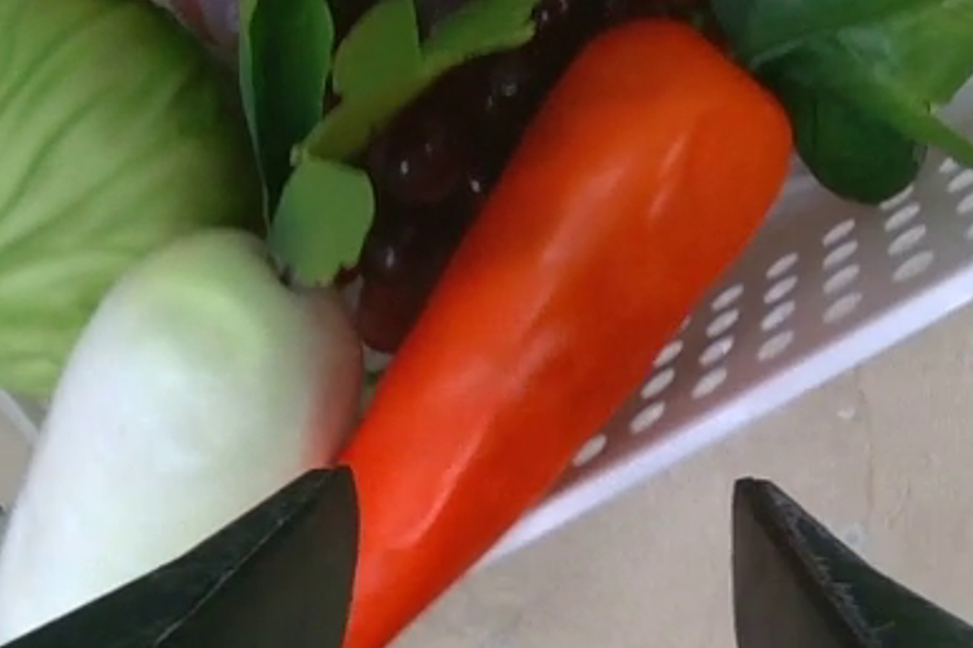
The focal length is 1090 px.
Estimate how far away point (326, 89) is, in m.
0.180
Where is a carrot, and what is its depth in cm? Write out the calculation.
Pixel: (646, 175)
Opposite edges: (432, 298), (601, 425)
Span in the image = sqrt((601 - 432)^2 + (425 - 298)^2) = 211 px
Real span ≈ 3.8 cm
Depth = focal length * real span / span in the image = 1090 * 3.8 / 211 = 19.6 cm
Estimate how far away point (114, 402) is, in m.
0.197
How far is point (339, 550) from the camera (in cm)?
13.5
